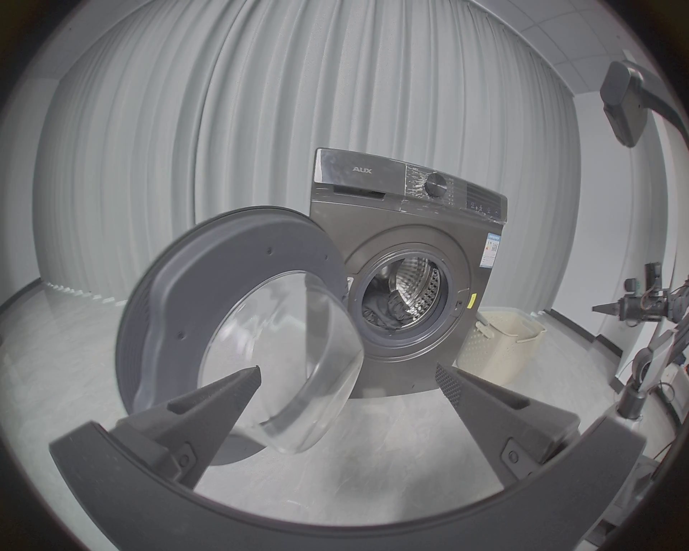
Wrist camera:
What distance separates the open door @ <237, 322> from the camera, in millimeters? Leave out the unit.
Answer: 183
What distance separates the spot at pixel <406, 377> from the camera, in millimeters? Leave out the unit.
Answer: 648
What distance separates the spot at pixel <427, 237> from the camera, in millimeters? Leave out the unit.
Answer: 470
